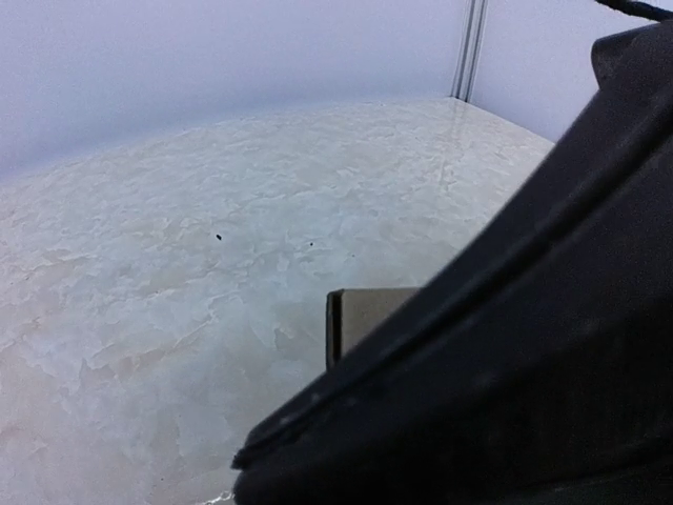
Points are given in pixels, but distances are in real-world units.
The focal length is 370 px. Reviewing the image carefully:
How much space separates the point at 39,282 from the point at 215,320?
0.467 feet

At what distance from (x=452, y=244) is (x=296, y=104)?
0.380 metres

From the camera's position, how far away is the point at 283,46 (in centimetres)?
47.0

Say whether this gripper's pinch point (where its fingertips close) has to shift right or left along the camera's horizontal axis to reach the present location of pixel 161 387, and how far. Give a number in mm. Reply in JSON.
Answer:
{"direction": "left", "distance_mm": 87}

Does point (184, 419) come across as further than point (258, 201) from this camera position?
No

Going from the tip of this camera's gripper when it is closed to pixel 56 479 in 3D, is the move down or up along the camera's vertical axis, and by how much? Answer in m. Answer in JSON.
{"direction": "down", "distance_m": 0.050}

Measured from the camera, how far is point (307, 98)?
1.779 feet

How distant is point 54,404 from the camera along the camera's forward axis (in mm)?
139

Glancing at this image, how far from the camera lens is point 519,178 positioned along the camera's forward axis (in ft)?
1.254

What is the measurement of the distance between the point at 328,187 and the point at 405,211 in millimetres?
71

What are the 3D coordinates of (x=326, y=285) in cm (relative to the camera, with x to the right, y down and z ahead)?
(-0.7, 2.0, 22.5)

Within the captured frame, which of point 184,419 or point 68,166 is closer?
point 184,419

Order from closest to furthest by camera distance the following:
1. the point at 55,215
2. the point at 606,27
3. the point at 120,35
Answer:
the point at 55,215 < the point at 120,35 < the point at 606,27

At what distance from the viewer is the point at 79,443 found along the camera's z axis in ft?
0.417

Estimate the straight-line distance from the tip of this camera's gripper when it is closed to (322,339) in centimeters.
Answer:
9.9

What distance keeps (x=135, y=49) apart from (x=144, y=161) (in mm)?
157

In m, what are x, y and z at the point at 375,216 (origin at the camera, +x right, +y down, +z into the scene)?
(0.030, -0.029, 0.291)

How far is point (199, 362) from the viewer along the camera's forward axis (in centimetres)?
17.4

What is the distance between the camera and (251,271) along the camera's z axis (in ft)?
0.754

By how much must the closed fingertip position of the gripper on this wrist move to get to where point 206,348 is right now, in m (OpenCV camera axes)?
(-0.069, -0.001, 0.087)

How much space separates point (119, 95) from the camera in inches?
15.05

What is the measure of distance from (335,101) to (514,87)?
1.157 ft

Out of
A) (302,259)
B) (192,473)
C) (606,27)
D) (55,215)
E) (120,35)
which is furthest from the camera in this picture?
(606,27)

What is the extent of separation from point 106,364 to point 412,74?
0.659 m

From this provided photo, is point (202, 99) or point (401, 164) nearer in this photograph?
point (401, 164)

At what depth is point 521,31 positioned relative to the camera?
550 mm

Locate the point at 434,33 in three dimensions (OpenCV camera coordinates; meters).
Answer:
(0.181, -0.409, 0.593)
